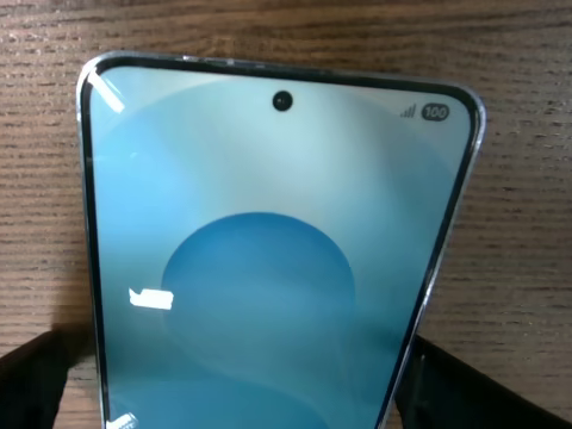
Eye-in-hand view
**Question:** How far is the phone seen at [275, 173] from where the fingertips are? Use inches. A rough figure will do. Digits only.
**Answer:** 2

